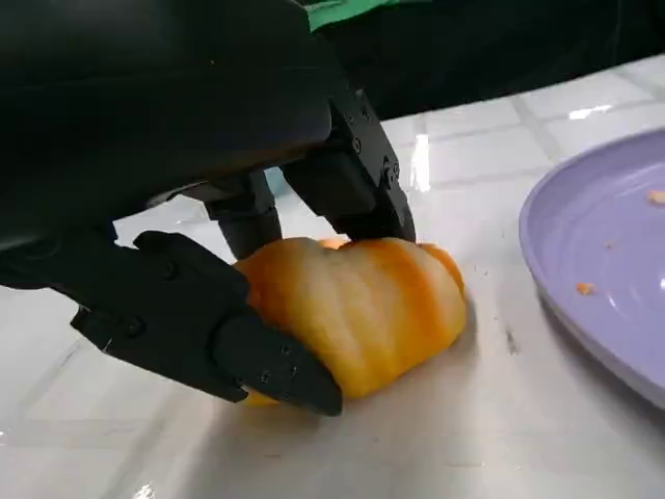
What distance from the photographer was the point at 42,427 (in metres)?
0.170

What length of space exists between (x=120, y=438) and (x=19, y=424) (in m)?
0.058

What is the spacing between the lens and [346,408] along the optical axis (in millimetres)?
142

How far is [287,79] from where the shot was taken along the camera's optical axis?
0.261 ft

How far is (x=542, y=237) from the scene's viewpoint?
16.8cm

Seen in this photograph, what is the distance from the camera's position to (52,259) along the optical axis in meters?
0.069

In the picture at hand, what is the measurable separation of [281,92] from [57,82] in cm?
3.8

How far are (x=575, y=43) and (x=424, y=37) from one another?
195 millimetres

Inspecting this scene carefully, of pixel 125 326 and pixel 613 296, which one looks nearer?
pixel 125 326

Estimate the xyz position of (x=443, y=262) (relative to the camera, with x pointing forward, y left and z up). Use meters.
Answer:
(0.151, -0.039, -0.004)

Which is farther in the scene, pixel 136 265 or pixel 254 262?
pixel 254 262

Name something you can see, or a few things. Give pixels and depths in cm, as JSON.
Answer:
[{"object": "counter", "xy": [468, 438], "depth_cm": 12.2}, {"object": "plate", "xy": [582, 270], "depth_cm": 16.2}, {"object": "bread", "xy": [358, 313], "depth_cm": 12.8}]

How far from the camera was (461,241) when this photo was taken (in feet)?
0.685

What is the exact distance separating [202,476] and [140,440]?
0.035 m

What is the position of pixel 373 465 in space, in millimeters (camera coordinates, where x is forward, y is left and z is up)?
(122, -11, -65)

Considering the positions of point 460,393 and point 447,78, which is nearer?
point 460,393

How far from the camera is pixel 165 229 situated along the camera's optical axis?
330mm

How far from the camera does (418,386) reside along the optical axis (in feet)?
0.467
